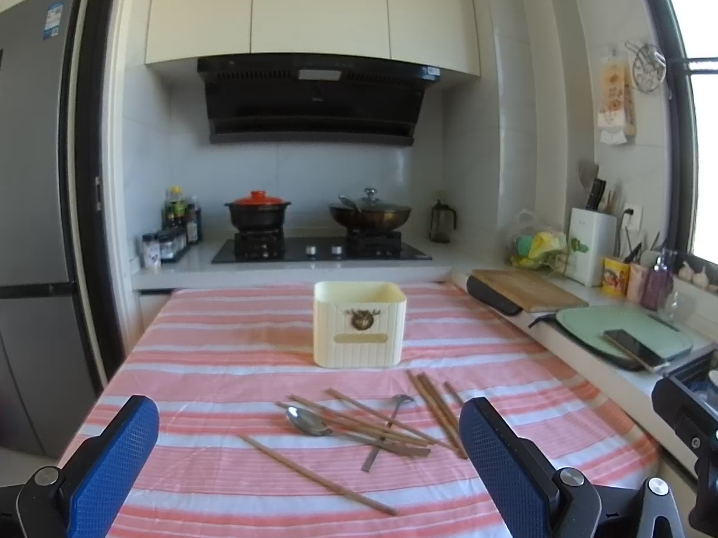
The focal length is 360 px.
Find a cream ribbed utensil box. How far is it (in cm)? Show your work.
Position in the image: (356, 317)
Edges: (313, 324), (403, 325)
Apparent size = √((403 - 313)² + (325 - 324)²) = 90 px
Physical size ≈ 15.8 cm
Depth = focal length · physical size / apparent size = 360 · 15.8 / 90 = 63.2 cm
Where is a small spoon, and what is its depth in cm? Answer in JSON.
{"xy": [305, 420], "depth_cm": 47.9}
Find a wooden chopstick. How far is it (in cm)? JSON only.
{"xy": [273, 454], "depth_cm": 42.5}
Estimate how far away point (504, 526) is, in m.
0.285
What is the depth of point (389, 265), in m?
1.135
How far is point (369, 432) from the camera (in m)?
0.458
